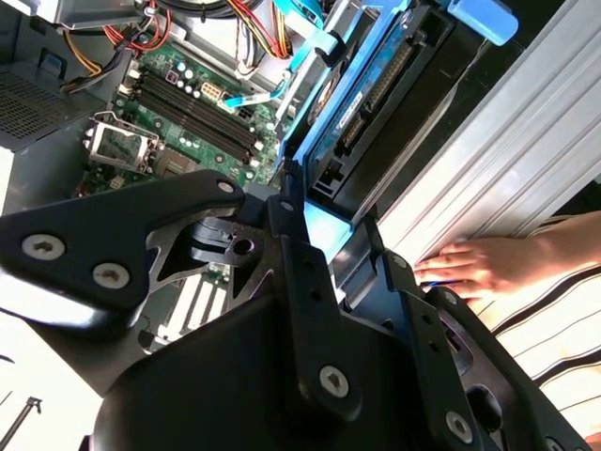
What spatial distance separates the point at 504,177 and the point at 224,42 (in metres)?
0.357

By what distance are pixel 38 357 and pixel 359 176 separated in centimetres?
11.1

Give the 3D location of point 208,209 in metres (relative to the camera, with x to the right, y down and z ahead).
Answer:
(-0.024, -0.004, 0.099)

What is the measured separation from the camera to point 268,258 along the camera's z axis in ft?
0.316

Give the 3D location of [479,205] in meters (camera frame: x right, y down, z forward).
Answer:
(0.229, -0.023, 0.470)

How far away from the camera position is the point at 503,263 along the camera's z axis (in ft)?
1.503

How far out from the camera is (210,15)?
0.314 metres

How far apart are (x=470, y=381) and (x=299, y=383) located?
6.4 centimetres

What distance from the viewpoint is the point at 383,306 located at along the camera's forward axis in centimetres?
10.8

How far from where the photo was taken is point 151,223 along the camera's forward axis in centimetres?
8.3

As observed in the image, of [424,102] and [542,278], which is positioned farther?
[542,278]

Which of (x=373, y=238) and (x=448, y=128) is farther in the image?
(x=448, y=128)

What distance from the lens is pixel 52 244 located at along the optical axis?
0.066 m

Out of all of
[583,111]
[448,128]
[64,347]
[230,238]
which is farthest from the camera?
[583,111]

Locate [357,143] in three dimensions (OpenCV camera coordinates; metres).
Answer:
(0.021, -0.029, 0.135)

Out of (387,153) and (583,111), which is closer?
(387,153)

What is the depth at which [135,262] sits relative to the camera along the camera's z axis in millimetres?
71

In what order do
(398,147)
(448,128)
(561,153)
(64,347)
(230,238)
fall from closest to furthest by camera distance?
1. (64,347)
2. (230,238)
3. (398,147)
4. (448,128)
5. (561,153)

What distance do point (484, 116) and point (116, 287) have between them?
44.1 centimetres

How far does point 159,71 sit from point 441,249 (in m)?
0.406

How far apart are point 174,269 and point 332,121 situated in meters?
0.081

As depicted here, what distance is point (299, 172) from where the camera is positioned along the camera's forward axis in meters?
0.149

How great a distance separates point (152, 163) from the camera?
428mm
